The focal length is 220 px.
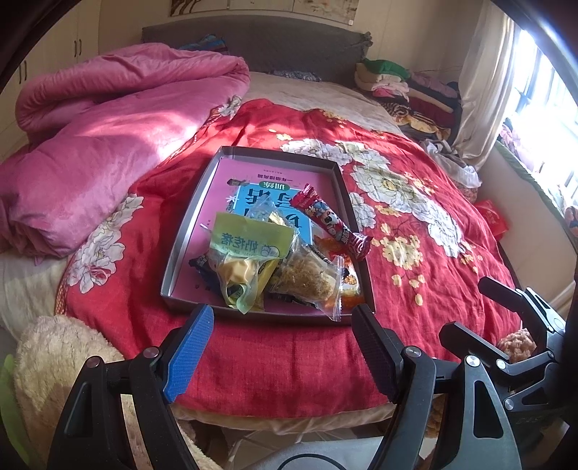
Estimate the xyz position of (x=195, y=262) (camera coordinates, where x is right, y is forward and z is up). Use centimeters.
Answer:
(-9.6, 22.9, -1.6)

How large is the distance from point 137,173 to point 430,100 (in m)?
2.043

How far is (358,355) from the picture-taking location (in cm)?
21.4

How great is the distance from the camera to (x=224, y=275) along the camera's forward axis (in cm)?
19.8

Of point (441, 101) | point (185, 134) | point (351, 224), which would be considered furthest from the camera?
point (441, 101)

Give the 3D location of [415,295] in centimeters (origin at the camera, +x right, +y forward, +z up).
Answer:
(18.4, 27.1, -6.7)

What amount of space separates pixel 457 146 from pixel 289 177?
71.07 inches

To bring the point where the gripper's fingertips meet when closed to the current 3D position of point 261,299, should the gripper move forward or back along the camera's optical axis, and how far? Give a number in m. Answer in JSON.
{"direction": "forward", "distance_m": 0.095}

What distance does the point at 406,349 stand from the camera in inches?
2.89

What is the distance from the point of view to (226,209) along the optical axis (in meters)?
0.315

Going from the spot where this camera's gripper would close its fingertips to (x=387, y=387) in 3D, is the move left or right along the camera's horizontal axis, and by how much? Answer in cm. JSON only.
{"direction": "right", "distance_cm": 4.0}

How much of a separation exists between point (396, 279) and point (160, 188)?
398mm

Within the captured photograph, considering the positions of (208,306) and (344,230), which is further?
(344,230)

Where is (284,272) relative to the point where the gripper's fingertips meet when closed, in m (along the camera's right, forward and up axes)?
(0.000, 0.082, 0.012)

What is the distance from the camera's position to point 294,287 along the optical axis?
0.681 feet

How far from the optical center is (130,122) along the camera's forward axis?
1.049ft

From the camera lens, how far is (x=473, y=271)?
0.303 m

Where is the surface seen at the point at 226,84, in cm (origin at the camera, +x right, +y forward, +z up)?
(-22.0, 65.7, 61.7)

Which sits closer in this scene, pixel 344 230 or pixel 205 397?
pixel 205 397

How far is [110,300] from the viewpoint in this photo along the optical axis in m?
0.199

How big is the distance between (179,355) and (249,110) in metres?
0.693

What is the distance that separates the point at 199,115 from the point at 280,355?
55.6cm

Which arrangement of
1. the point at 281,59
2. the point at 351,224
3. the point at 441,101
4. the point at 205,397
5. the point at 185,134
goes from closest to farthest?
the point at 205,397, the point at 351,224, the point at 185,134, the point at 441,101, the point at 281,59

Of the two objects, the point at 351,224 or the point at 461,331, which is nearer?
the point at 461,331

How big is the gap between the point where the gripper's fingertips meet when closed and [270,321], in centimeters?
10.1

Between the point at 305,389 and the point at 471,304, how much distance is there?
0.980 ft

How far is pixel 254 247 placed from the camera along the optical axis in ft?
0.721
